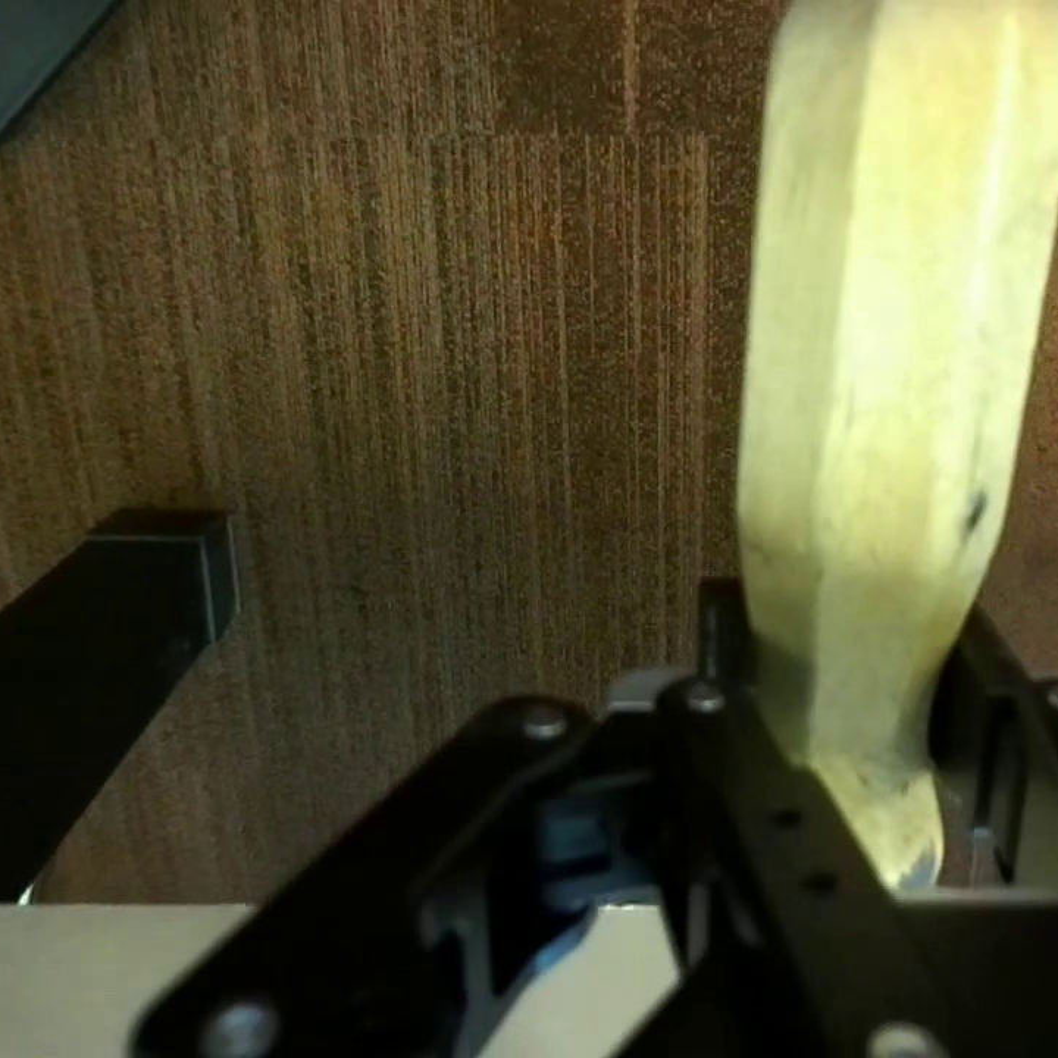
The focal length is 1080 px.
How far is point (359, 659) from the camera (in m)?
1.08
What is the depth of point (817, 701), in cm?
13.7
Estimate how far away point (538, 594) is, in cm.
106.1
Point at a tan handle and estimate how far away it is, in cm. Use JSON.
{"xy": [925, 85], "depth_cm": 10.6}
